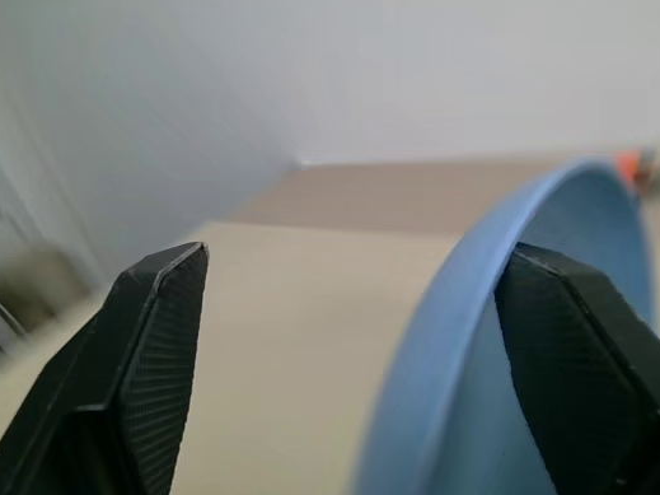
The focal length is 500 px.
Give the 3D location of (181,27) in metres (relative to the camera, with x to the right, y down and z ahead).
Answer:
(-0.247, -0.366, 0.801)

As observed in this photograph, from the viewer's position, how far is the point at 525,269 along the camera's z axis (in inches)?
3.35

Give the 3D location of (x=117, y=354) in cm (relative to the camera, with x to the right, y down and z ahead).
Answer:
(-2.7, 1.3, 6.1)

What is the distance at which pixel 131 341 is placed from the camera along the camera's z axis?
0.06 meters

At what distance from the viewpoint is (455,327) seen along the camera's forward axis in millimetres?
85

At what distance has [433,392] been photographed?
0.261 ft

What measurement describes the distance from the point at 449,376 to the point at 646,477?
0.03m

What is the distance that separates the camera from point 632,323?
70mm

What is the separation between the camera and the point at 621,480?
6.6cm

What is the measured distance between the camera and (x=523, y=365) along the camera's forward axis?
86mm

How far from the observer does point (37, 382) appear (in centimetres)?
5.9

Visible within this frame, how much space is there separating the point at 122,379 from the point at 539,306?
2.44 inches

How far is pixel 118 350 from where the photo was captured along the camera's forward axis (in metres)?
0.06

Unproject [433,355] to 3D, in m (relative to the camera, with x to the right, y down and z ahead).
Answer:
(0.017, 0.018, 0.083)
